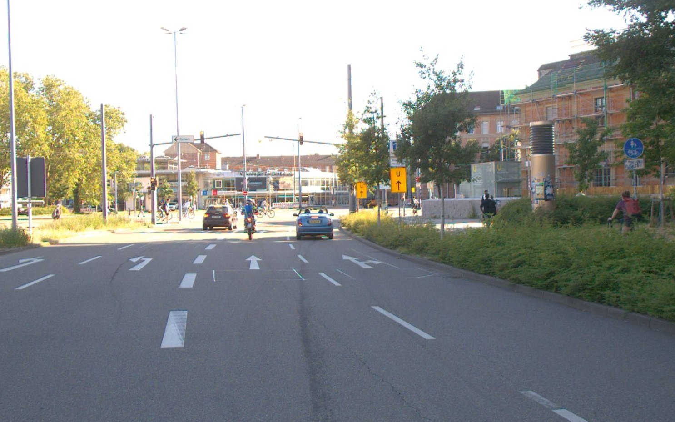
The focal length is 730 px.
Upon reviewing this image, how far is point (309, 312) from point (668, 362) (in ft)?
16.8

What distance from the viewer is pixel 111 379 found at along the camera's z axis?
665 cm

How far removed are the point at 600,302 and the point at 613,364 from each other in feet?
12.7

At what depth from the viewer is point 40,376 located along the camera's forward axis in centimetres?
675

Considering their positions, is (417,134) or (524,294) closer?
(524,294)

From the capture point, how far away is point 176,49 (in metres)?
57.7

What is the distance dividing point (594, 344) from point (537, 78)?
67.6 metres

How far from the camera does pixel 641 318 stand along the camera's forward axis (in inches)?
384

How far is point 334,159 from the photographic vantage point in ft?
147

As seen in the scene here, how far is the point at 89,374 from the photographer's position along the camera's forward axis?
6873 mm

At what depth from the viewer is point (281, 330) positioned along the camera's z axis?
913 cm

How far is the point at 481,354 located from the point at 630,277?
3.20 metres

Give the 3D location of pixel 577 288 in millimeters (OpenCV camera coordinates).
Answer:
(3716, 1140, 11368)

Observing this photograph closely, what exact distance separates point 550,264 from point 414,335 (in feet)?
15.1

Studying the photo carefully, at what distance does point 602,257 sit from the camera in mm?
11222

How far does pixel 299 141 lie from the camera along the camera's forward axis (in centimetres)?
5171

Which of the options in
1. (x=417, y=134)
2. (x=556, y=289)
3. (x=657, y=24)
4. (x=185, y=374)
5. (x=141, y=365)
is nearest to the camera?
(x=185, y=374)

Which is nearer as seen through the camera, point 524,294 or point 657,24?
point 657,24

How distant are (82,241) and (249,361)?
25.1m

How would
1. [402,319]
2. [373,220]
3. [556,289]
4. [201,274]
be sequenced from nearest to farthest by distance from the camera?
[402,319], [556,289], [201,274], [373,220]

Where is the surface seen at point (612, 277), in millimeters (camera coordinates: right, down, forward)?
(4022, 930, 10690)

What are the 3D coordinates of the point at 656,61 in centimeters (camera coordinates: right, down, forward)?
(406, -182, 929)

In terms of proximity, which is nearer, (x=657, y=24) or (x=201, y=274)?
(x=657, y=24)
